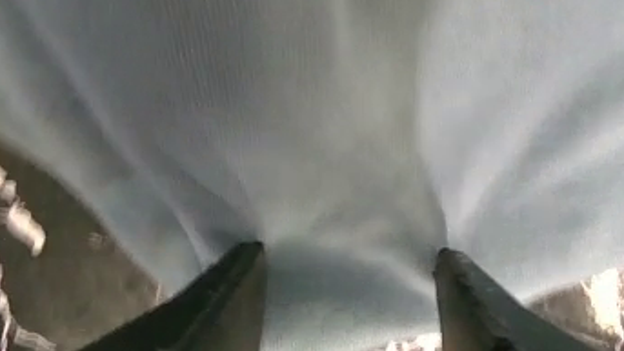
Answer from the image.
Question: Is the cloth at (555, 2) on the left or right of the gripper as seen in the photo?
Answer: right

